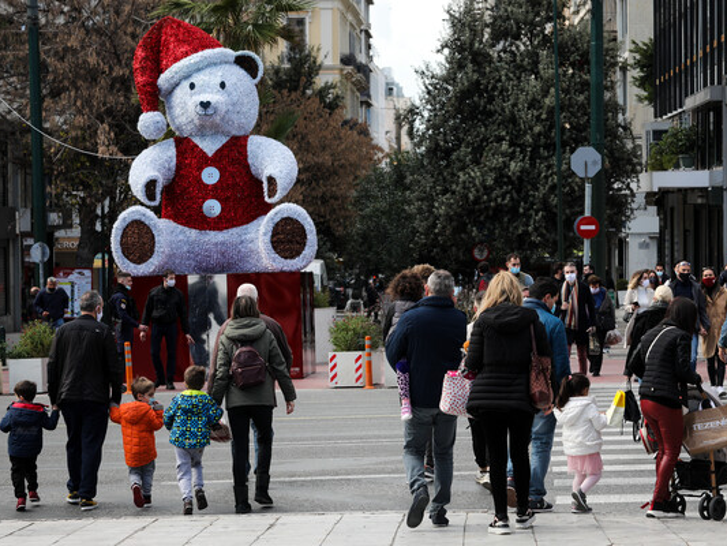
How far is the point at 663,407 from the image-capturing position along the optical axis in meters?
9.89

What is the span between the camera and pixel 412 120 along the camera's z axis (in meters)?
44.0

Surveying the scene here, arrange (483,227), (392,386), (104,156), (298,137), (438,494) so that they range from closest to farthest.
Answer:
(438,494) → (392,386) → (104,156) → (483,227) → (298,137)

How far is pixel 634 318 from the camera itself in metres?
13.1

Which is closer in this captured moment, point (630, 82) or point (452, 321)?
point (452, 321)

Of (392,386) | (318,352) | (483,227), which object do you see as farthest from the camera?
(483,227)

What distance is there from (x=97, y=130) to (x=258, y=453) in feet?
92.3

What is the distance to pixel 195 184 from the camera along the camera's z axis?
2357 centimetres

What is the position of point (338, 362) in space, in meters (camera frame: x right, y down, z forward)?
(-0.38, 1.39, 22.49)

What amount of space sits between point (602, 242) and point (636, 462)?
12.9m

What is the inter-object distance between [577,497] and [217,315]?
45.7ft

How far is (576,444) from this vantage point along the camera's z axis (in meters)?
10.3

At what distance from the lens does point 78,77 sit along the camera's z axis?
1509 inches

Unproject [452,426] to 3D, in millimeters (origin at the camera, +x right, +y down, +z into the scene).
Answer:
(606, 1049, 9899)

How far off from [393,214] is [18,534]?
40.7 m

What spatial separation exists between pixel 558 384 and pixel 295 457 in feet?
14.9

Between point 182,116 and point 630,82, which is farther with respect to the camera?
point 630,82

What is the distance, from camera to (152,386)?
445 inches

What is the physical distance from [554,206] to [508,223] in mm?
1472

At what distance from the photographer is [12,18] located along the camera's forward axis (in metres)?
41.3

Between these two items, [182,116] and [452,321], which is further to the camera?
[182,116]

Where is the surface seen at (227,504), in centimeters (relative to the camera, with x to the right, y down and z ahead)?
(-108, 183, 1145)

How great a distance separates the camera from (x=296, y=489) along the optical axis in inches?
475
